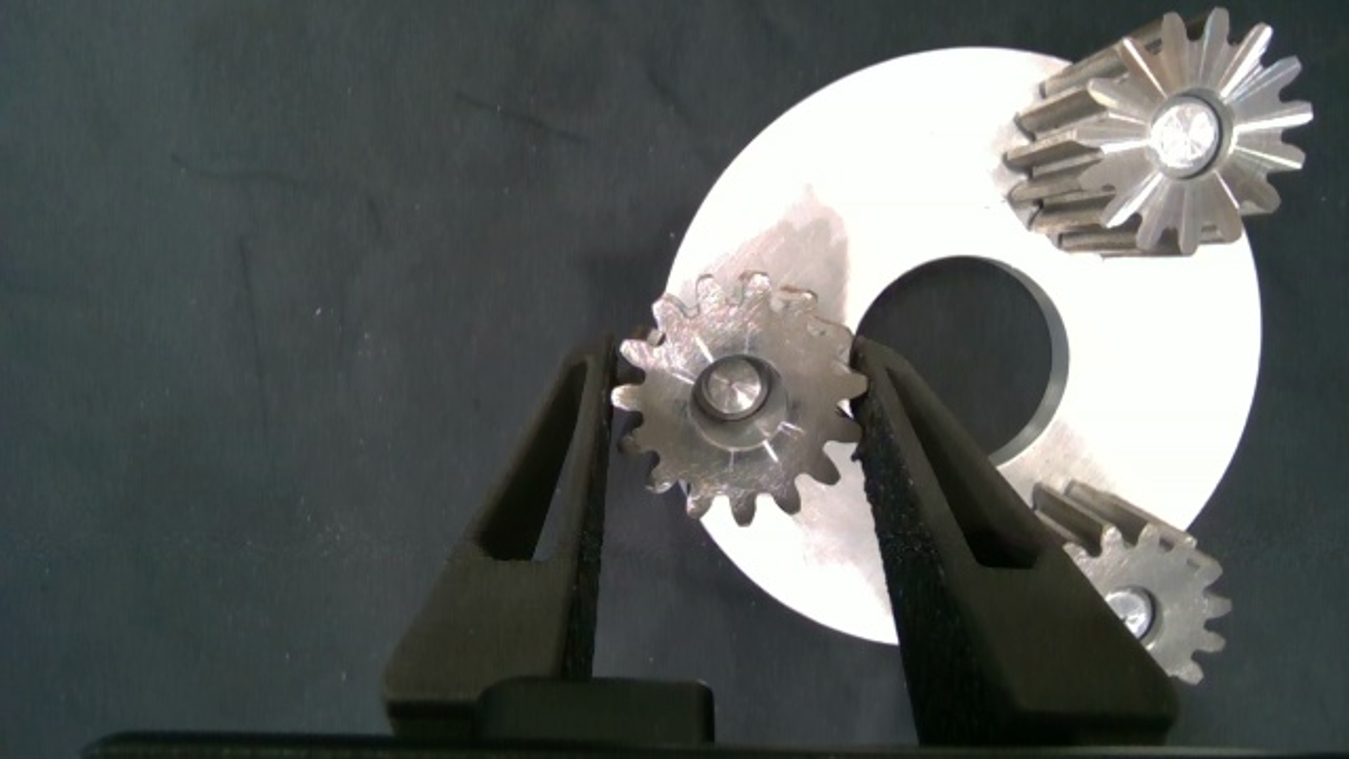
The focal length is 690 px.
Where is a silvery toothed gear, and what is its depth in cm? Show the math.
Pixel: (1160, 119)
Edge pixels: (1110, 47), (1213, 240)
Apparent span = √((1213 - 1110)² + (240 - 47)²) = 219 px
Real span ≈ 4.2 cm
Depth = focal length · real span / apparent span = 690 · 4.2 / 219 = 13.2 cm
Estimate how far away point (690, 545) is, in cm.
17.1
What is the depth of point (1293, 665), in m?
0.176
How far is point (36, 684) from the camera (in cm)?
17.7
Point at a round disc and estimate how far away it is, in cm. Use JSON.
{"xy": [858, 192], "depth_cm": 15.1}
